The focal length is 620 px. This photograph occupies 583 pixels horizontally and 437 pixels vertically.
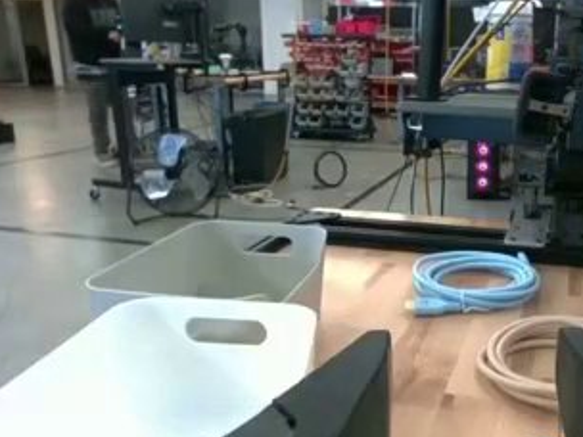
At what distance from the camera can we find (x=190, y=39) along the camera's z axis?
4353 millimetres

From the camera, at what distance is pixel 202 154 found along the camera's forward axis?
397.7cm

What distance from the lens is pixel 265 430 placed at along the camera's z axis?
0.230 feet

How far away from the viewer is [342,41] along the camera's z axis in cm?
462.4

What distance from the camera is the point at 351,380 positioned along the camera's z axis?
0.082 m

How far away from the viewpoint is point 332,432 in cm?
6.8

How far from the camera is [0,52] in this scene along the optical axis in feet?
18.698

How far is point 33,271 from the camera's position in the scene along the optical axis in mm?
2908

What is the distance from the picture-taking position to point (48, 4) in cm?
547.2
